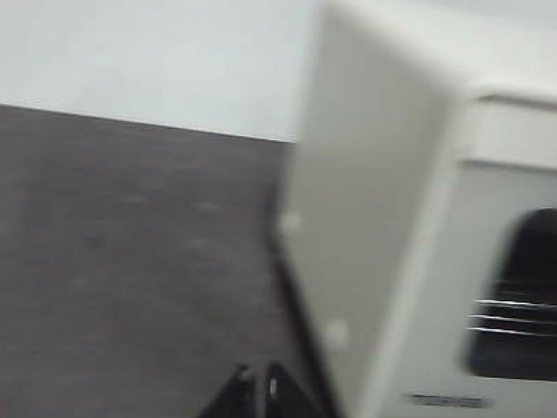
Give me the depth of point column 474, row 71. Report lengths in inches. Somewhere near 9.3 in.
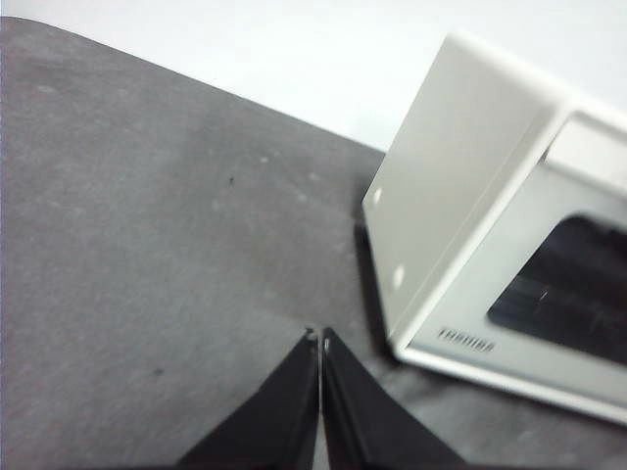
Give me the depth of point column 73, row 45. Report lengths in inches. Somewhere near 24.6 in.
